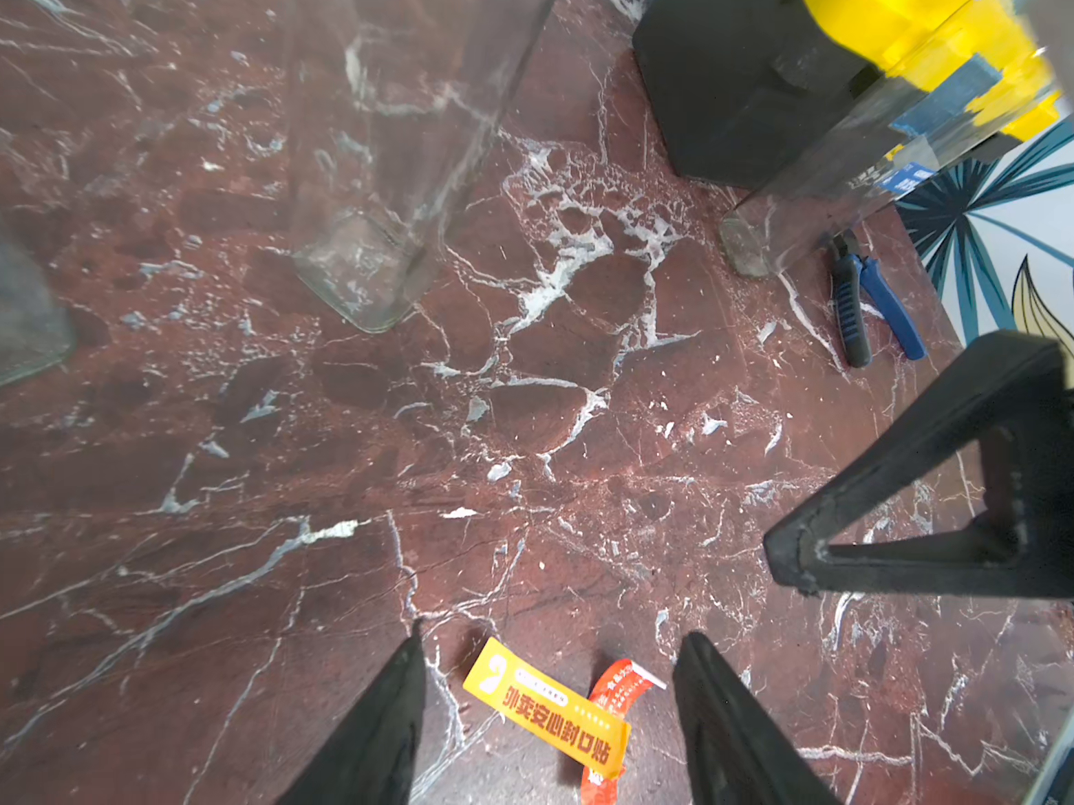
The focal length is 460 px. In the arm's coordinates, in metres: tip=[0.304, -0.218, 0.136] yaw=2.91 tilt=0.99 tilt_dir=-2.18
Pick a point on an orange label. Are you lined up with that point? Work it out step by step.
Orange label: pixel (575, 726)
Going straight down, the gripper lands at: (411, 631)
Error right in the picture: about 0.073 m
Error up in the picture: about -0.035 m
Picture right, in the arm's axes = (cos(yaw), sin(yaw)) = (cos(2.91), sin(2.91)) = (-0.973, 0.230)
Picture up, in the arm's axes = (-sin(yaw), cos(yaw)) = (-0.230, -0.973)
Move = error right * picture right + error up * picture up = 0.073 * (-0.973, 0.230) + (-0.035) * (-0.230, -0.973) = (-0.063, 0.051) m
Goal = tip + move = (0.304, -0.218) + (-0.063, 0.051) = (0.241, -0.167) m
Distance to move = sqrt((-0.063)^2 + 0.051^2) = 0.081 m
Lined up (within 0.02 m)? 0.081 >= 0.02, so no
